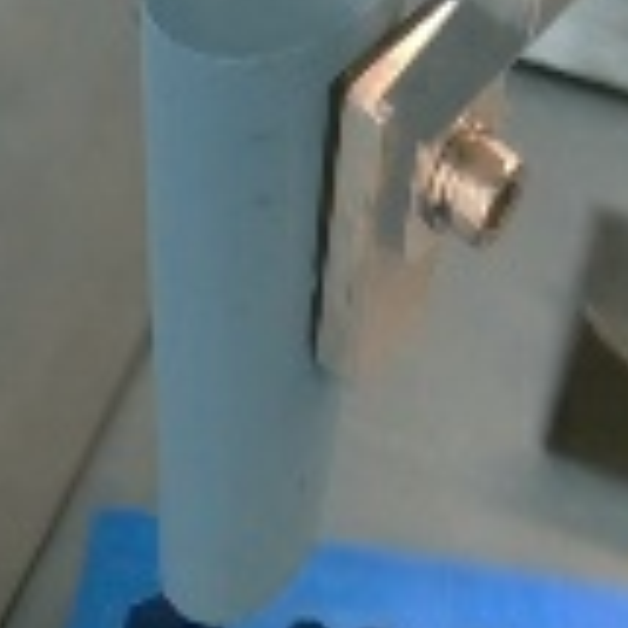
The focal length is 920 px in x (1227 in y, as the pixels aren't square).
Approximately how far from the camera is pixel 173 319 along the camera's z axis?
0.469 ft

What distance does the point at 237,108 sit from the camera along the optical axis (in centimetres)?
11.3

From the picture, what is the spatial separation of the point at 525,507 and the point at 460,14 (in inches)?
14.52

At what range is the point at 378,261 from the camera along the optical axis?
0.421ft

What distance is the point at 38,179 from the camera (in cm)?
45.7

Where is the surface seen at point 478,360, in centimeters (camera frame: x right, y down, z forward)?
(8.7, 2.0, 50.1)

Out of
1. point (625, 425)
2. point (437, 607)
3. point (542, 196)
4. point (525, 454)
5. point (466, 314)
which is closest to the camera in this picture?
point (437, 607)

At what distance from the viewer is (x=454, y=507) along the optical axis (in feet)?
1.481

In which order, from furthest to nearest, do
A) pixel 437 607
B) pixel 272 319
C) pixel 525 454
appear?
1. pixel 525 454
2. pixel 437 607
3. pixel 272 319

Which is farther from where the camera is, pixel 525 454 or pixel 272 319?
pixel 525 454

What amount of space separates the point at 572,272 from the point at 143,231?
241 mm

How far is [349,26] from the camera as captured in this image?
115mm

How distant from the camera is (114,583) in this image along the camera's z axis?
1.197 feet

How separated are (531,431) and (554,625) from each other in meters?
0.123

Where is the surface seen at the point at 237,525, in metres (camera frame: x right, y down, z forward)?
(-0.014, 0.029, 0.167)

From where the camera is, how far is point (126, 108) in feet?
1.670

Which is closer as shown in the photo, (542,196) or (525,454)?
(525,454)

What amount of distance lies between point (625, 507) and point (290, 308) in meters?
0.361

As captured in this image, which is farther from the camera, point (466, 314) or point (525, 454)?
point (466, 314)

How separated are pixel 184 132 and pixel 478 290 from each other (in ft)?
1.388

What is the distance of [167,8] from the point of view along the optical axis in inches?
4.52

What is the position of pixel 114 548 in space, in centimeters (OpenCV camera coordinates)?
(-8.3, 7.3, 37.3)
